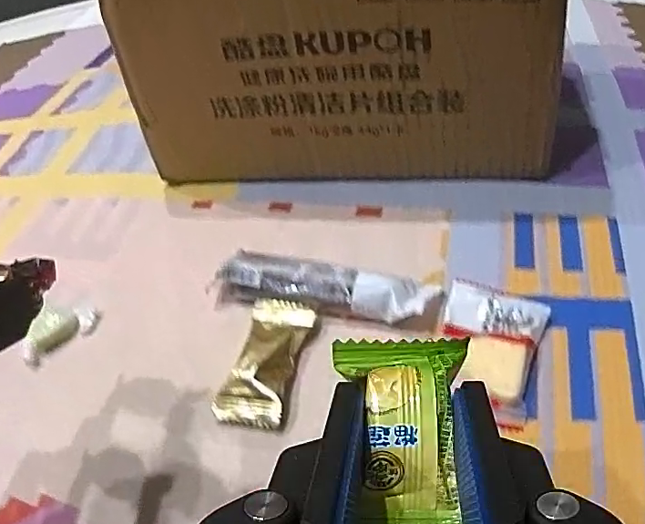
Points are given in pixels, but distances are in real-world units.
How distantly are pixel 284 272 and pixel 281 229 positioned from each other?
52 mm

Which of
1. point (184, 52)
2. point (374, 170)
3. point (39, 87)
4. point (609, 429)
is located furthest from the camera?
point (39, 87)

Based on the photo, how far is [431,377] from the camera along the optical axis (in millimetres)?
110

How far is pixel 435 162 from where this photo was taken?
0.292 meters

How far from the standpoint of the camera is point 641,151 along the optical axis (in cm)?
29.4

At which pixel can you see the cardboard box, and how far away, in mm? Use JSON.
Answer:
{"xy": [338, 31], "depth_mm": 244}

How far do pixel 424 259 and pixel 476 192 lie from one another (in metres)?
0.056

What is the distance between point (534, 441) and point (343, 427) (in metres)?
0.126

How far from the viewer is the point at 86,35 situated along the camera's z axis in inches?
24.51

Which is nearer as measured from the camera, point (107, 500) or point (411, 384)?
point (411, 384)

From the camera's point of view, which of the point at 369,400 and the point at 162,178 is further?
the point at 162,178

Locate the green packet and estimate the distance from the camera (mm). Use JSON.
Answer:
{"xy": [406, 432], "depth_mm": 105}

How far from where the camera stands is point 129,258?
0.993ft

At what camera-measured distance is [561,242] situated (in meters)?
0.256

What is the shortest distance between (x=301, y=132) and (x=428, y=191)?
76 millimetres

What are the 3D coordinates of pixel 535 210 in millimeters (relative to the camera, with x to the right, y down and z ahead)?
(109, -26, 274)

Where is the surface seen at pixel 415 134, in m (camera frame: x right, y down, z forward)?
(0.047, -0.065, 0.279)

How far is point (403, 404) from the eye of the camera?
108mm

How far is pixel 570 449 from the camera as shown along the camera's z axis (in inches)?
7.28
